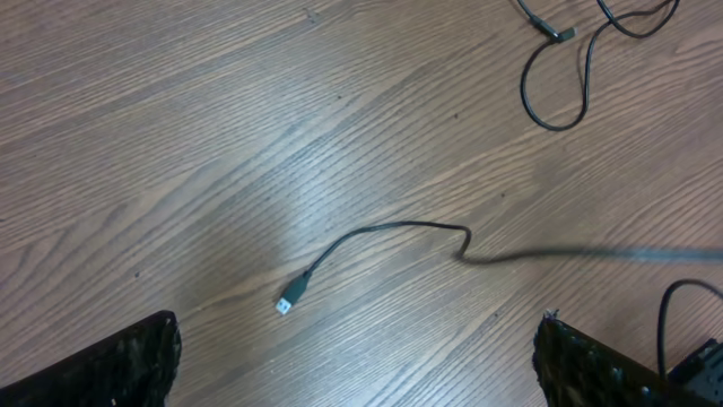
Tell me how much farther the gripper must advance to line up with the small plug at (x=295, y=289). About 0.228 meters
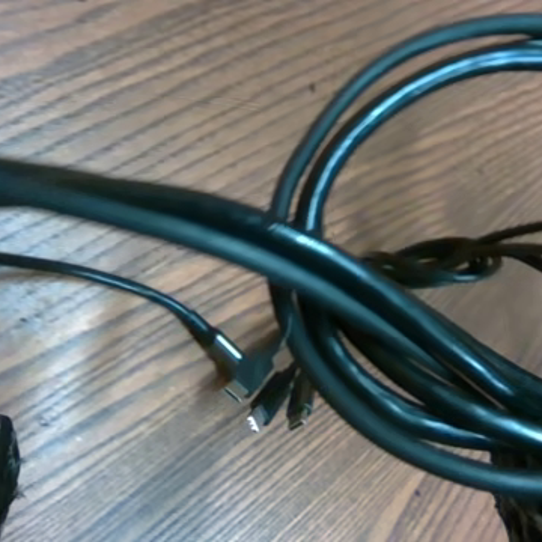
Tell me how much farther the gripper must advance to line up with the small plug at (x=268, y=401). About 0.105 meters
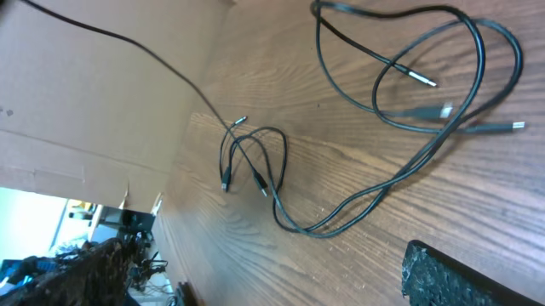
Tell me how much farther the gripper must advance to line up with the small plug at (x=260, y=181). About 0.341 meters
